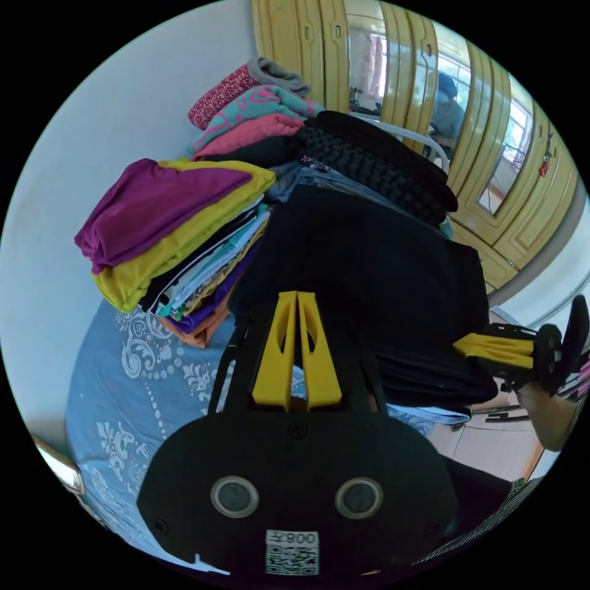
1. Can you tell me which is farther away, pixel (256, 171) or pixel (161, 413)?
pixel (256, 171)
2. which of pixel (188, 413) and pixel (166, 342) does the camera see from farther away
pixel (166, 342)
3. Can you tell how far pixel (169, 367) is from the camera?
about 473 millimetres
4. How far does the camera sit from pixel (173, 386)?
about 446 millimetres
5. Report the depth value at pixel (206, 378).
about 471 millimetres
